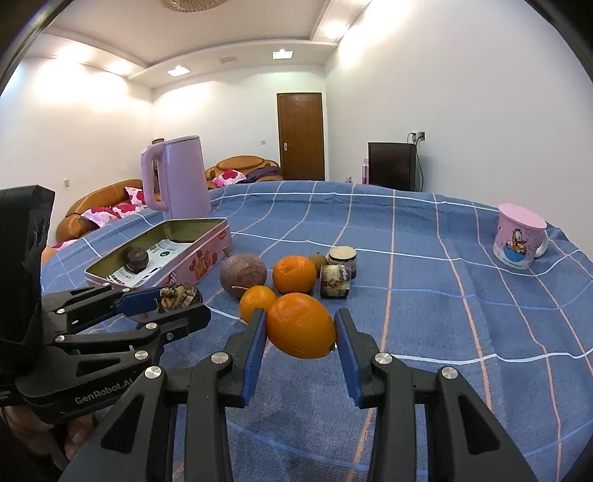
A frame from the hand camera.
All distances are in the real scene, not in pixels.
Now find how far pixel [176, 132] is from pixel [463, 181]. 185.4 inches
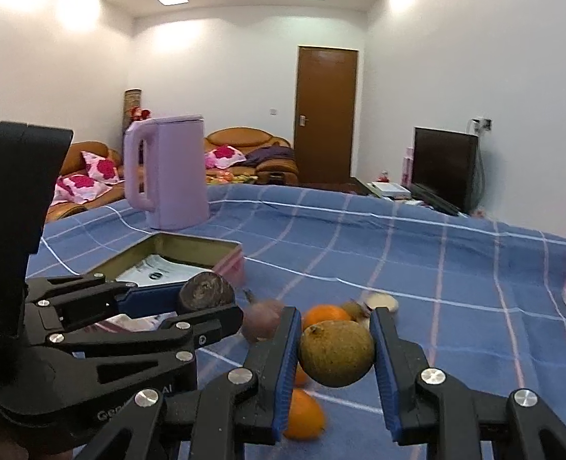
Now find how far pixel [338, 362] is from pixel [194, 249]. 14.4 inches
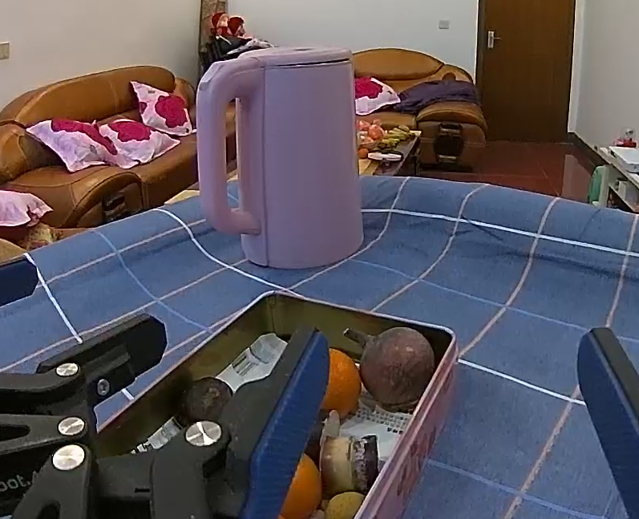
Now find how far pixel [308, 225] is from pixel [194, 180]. 93.7 inches
